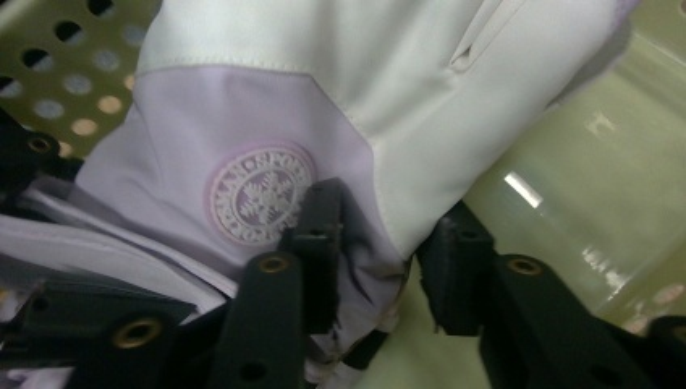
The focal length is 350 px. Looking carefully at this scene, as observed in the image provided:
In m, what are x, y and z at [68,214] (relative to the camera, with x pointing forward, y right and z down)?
(0.084, -0.066, 0.005)

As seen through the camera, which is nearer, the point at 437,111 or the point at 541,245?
the point at 437,111

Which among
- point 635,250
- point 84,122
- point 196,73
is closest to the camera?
point 196,73

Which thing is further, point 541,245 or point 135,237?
point 541,245

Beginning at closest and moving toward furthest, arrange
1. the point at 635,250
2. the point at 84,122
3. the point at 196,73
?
the point at 196,73, the point at 635,250, the point at 84,122

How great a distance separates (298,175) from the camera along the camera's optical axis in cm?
8.8

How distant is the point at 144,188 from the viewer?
0.273ft

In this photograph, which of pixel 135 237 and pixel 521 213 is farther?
pixel 521 213

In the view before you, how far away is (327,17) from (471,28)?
3.1cm

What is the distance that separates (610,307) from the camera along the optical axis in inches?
5.01

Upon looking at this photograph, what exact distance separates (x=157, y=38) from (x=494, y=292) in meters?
0.090

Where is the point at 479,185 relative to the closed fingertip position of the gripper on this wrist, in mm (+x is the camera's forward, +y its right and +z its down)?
(34, 48, -10)

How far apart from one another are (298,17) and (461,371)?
131 millimetres

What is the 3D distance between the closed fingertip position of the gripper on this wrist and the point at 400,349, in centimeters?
6.1

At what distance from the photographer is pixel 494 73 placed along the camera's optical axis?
0.234 feet

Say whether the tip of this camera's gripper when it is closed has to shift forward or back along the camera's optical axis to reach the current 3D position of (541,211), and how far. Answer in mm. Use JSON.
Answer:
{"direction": "forward", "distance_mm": 27}

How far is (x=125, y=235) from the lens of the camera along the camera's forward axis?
8.4 cm

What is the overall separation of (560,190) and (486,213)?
0.030 meters

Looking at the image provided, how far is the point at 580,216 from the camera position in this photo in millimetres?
136

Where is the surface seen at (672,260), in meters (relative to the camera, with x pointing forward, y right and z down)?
(0.127, 0.120, 0.024)

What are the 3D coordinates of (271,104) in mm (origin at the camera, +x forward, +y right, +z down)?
(80, -16, -20)

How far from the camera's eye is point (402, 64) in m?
0.080

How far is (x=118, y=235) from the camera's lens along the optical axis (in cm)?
8.5

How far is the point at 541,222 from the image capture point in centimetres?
13.8

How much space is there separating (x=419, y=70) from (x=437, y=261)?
0.044 metres

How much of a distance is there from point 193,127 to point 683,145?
175mm

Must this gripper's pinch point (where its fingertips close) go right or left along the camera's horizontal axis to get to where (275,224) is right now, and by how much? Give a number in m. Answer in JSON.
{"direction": "left", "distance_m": 0.026}
